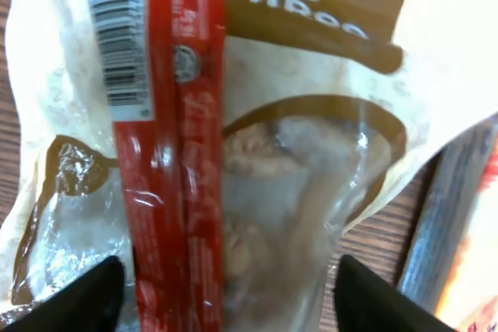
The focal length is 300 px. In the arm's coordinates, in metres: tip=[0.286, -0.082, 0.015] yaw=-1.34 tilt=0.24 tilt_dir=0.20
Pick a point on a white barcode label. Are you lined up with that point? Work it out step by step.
White barcode label: at (124, 55)
Going straight down, the gripper lands at: (222, 272)
Offset right in the picture ≈ -0.023 m
Offset up in the picture ≈ 0.063 m
Picture right, in the arm's axes = (cos(yaw), sin(yaw)) = (cos(-1.34), sin(-1.34)) = (0.229, -0.973)
Picture up, in the arm's axes = (-sin(yaw), cos(yaw)) = (0.973, 0.229)
Move = offset right × picture right + offset up × picture up = -0.023 × (0.229, -0.973) + 0.063 × (0.973, 0.229) = (0.056, 0.037) m
Target = tip + move = (0.286, -0.082) + (0.056, 0.037) = (0.342, -0.045) m
Length of the move = √(0.056² + 0.037²) = 0.067 m
Lined up (within 0.02 m)? 0.067 ≥ 0.02, so no
